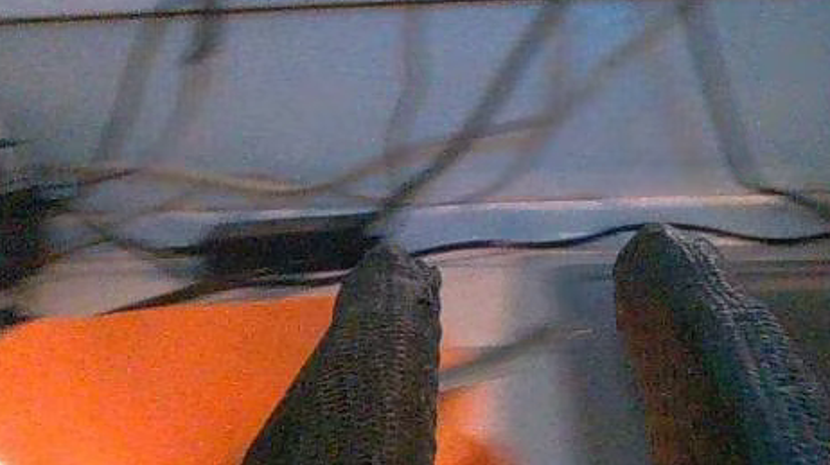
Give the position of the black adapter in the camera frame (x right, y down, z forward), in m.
[-0.126, 0.011, 0.524]
